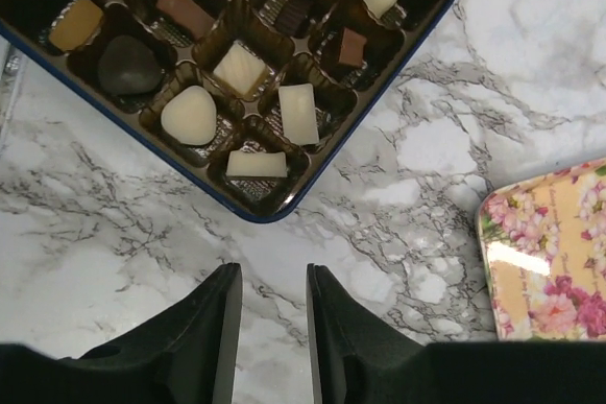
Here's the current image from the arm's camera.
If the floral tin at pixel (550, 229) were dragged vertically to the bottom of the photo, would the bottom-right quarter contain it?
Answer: yes
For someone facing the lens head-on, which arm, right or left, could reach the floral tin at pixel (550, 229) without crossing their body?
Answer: left
